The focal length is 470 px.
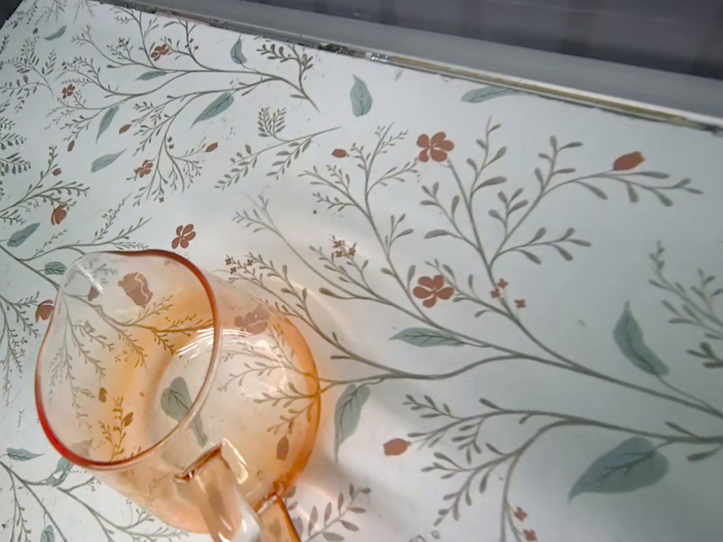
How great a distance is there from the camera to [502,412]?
7.97 inches

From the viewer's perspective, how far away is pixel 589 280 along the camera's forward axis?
0.725 ft

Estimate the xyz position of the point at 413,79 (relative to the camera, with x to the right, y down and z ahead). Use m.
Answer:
(0.024, -0.099, 0.289)

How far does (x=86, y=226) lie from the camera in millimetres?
294

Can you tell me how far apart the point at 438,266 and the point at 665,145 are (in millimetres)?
100

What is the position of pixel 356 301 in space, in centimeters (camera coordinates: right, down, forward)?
(-0.4, 1.4, 23.4)

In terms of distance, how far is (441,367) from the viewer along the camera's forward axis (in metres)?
0.214

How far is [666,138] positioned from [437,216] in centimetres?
9.2

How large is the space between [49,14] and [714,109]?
523mm

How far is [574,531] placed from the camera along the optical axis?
18.1 centimetres

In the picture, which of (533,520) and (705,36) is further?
(705,36)

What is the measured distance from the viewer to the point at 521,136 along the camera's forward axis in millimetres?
258

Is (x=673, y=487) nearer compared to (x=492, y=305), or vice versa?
(x=673, y=487)

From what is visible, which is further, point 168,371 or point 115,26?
point 115,26

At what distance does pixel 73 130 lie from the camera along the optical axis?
344 millimetres

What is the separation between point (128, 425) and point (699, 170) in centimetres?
27.6

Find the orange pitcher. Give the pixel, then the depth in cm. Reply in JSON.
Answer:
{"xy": [170, 377], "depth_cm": 23.2}

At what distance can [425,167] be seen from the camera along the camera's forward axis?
0.857 ft
